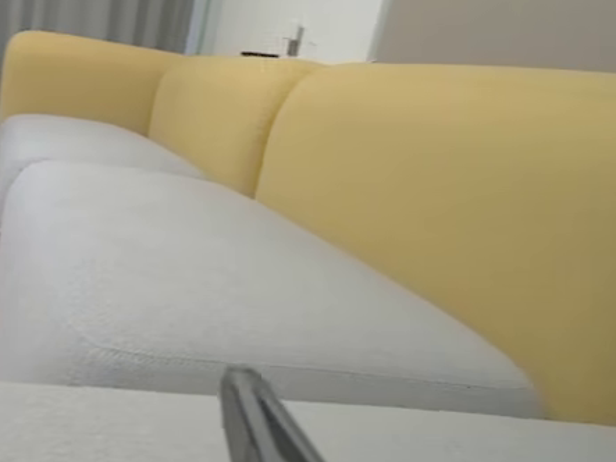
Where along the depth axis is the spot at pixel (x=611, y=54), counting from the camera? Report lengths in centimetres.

135.8cm, roughly.

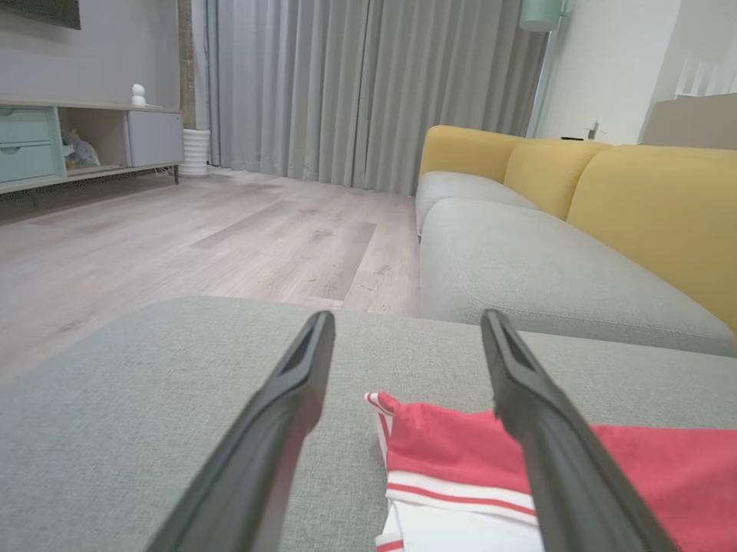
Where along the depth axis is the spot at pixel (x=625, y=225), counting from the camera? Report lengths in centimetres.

112.0cm, roughly.

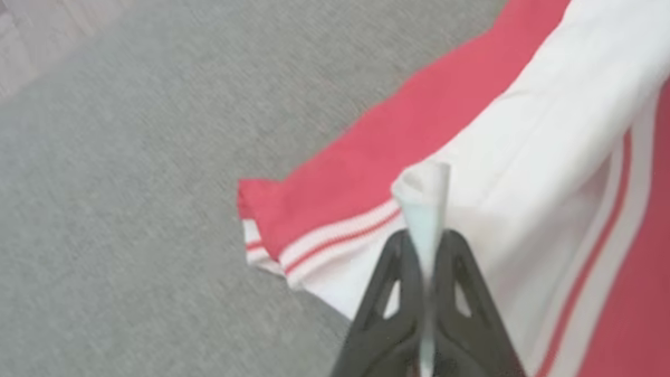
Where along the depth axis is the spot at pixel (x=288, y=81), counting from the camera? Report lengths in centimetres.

26.6cm, roughly.

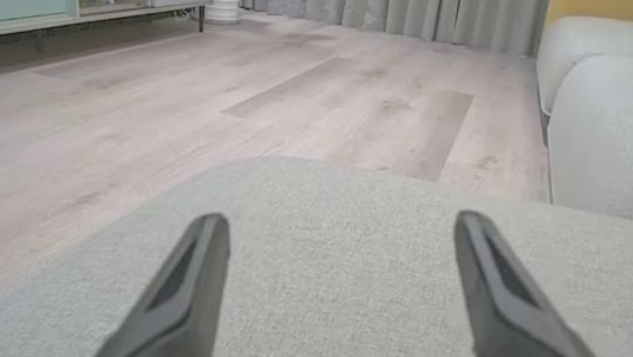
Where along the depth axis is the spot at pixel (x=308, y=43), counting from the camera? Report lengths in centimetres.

309.0cm, roughly.

